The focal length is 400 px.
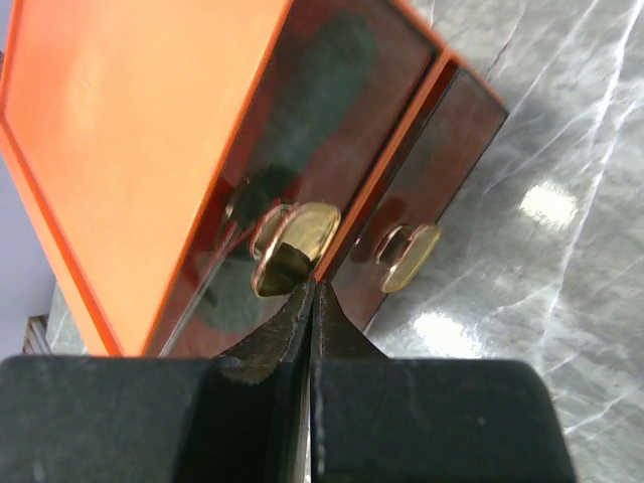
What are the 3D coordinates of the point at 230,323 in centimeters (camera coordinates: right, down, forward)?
(-3.8, 3.3, 15.4)

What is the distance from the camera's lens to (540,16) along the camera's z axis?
190 mm

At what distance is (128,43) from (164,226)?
75 millimetres

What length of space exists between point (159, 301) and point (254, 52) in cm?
8.0

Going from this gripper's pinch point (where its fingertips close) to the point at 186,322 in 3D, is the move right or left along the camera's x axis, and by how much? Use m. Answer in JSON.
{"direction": "left", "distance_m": 0.045}

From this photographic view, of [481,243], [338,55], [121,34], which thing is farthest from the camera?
[481,243]

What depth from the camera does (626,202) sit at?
0.17m

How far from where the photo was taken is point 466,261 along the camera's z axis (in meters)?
0.21

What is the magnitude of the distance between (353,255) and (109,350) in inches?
4.09

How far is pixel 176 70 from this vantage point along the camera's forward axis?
4.88 inches

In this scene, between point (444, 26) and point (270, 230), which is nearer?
point (270, 230)

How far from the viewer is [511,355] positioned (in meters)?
0.20

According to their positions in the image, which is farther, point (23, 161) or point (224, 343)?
point (23, 161)

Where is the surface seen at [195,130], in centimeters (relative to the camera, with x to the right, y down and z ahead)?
(-3.9, -3.2, 11.6)

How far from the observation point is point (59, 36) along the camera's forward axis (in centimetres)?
19.1

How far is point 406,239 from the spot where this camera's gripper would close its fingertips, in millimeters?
54

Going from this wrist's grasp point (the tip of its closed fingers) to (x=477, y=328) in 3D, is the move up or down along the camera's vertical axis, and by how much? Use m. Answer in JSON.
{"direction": "down", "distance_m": 0.029}

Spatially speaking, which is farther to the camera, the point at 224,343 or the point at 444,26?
the point at 444,26

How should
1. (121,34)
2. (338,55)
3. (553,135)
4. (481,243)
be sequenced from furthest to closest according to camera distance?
(481,243) > (553,135) > (121,34) > (338,55)

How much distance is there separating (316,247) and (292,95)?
5.0 centimetres

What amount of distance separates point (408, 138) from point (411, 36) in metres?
0.04

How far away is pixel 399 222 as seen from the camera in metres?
0.19

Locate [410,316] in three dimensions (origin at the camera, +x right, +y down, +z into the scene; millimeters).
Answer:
(47, 45, 233)

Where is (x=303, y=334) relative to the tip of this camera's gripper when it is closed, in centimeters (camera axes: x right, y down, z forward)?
(-0.1, 0.4, -5.7)

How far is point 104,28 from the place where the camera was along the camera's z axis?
0.524ft

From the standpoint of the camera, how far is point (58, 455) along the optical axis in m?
0.03

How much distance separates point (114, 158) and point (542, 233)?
192 mm
